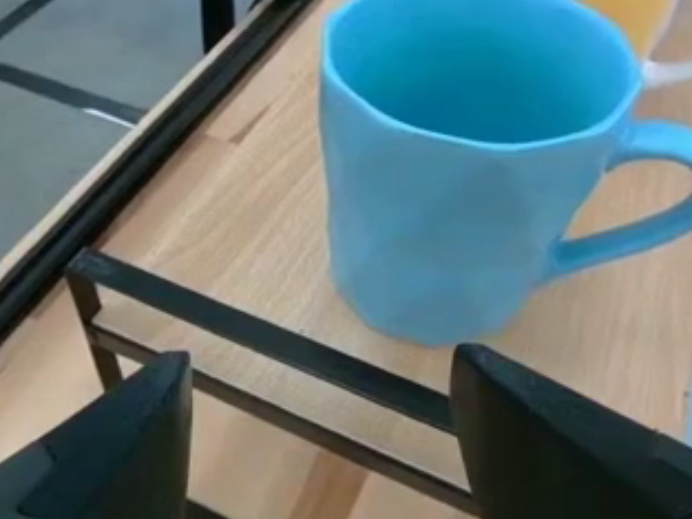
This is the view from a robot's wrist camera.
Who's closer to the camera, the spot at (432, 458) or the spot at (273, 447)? the spot at (432, 458)
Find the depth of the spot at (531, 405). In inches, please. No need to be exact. 3 inches
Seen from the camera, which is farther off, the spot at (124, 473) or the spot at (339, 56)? the spot at (339, 56)
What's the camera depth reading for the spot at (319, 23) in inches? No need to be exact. 26 inches
